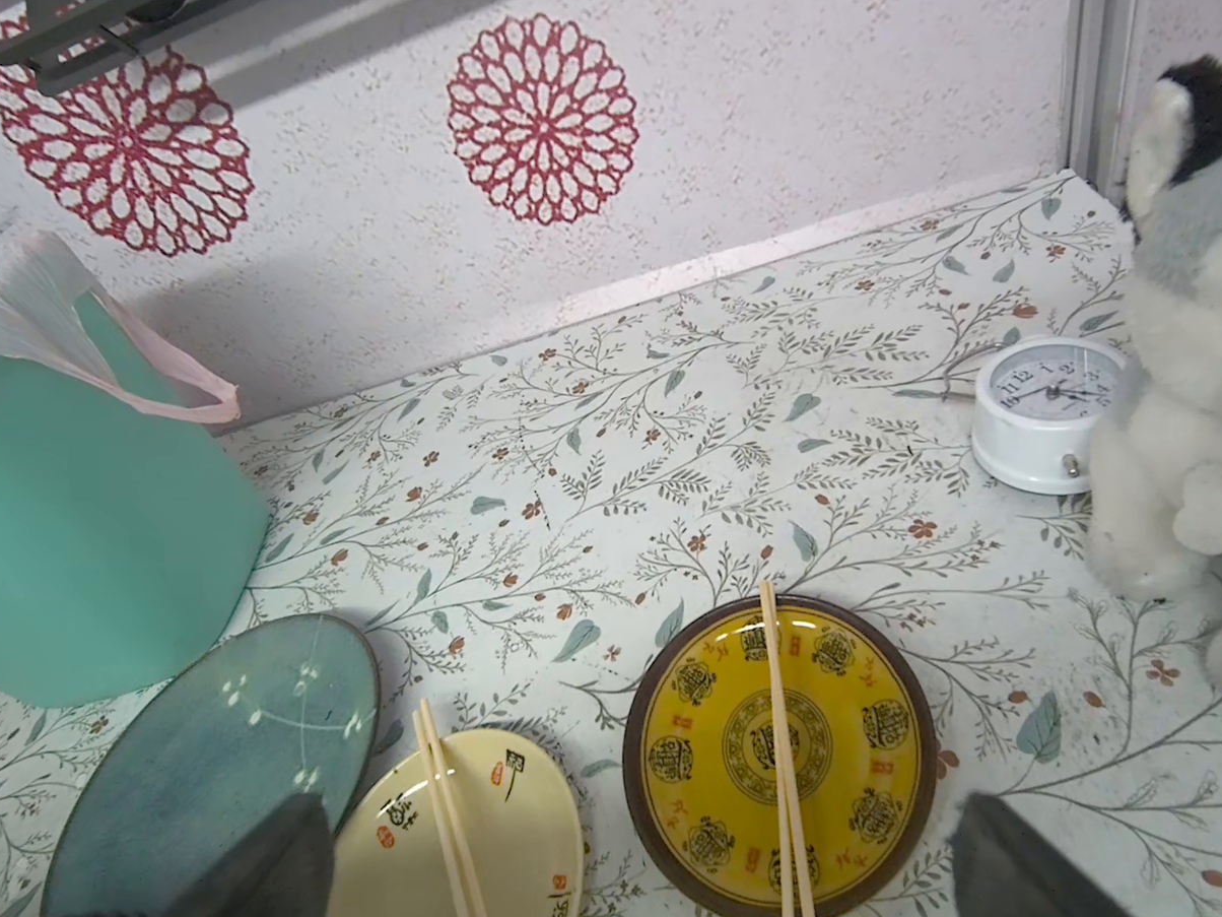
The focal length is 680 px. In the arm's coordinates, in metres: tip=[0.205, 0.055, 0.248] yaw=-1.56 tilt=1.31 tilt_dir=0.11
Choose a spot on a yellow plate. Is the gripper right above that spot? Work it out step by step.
Yellow plate: pixel (691, 760)
Spot straight below the gripper: below the image
Error right in the image ≈ -0.062 m
Error up in the image ≈ 0.124 m
Image right, in the arm's axes = (cos(yaw), sin(yaw)) = (cos(-1.56), sin(-1.56)) = (0.011, -1.000)
Image up, in the arm's axes = (-sin(yaw), cos(yaw)) = (1.000, 0.011)
Move = error right × image right + error up × image up = -0.062 × (0.011, -1.000) + 0.124 × (1.000, 0.011) = (0.123, 0.063) m
New position = tip + move = (0.205, 0.055) + (0.123, 0.063) = (0.328, 0.118) m
Distance to move = √(0.123² + 0.063²) = 0.138 m
Lined up (within 0.02 m)? 0.138 ≥ 0.02, so no
